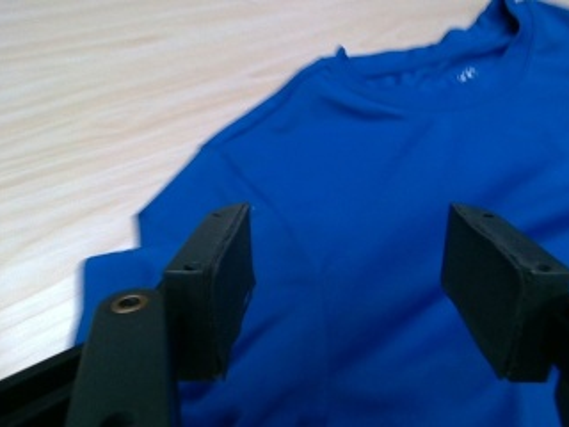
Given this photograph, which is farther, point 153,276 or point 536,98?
point 536,98

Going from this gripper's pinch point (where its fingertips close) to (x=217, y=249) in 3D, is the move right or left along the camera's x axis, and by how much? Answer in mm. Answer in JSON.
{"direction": "left", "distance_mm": 32}

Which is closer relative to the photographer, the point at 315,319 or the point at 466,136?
the point at 315,319

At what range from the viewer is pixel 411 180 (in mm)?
179

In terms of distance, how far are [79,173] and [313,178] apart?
0.357 ft

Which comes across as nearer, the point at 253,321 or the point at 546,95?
the point at 253,321

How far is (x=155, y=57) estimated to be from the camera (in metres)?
0.23

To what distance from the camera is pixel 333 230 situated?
16.4 centimetres

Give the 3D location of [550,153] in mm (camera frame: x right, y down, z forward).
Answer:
(137, -31, 187)

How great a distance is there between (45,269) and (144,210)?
0.04m

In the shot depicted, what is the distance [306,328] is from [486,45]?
21.6 centimetres

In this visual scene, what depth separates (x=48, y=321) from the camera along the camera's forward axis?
149 mm

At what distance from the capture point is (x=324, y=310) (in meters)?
0.15

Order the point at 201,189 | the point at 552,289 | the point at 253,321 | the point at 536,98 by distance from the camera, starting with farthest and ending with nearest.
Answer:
1. the point at 536,98
2. the point at 201,189
3. the point at 253,321
4. the point at 552,289

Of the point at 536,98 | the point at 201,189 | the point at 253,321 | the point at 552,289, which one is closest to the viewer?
the point at 552,289

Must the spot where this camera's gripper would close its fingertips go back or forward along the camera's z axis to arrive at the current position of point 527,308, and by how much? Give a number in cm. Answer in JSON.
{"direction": "back", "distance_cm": 4.5}

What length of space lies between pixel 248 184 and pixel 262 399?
3.53 inches

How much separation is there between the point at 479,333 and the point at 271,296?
83 millimetres

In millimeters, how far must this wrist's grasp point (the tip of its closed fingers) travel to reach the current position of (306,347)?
50

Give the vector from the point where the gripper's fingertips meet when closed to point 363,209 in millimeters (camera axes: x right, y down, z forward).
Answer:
(16, -10, 58)

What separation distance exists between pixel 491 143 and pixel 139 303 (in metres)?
0.19

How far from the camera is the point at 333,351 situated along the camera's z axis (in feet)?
0.46

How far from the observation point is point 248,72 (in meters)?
0.23

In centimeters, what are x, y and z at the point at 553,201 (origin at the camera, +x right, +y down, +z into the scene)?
(12.7, -0.5, 17.1)

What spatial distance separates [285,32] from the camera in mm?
247

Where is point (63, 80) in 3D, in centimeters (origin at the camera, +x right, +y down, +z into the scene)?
(-12.1, -7.3, 22.2)

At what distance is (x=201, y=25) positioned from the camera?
25.0cm
